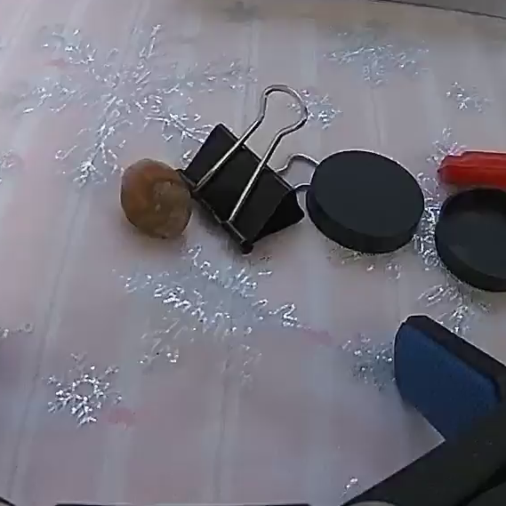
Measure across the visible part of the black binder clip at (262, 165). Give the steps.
Real span ≈ 2.9 cm
Edge pixels: (240, 136), (302, 218)
Span in the image = √((302 − 240)² + (218 − 136)²) = 103 px
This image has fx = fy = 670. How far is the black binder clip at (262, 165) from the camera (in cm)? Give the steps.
Depth = focal length × real span ÷ span in the image = 670 × 2.9 ÷ 103 = 18.9 cm
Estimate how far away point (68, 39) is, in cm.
24.1
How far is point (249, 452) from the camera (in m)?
0.134
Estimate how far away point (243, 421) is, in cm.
14.0
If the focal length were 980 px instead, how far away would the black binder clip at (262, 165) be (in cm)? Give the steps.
Depth = focal length × real span ÷ span in the image = 980 × 2.9 ÷ 103 = 27.6 cm
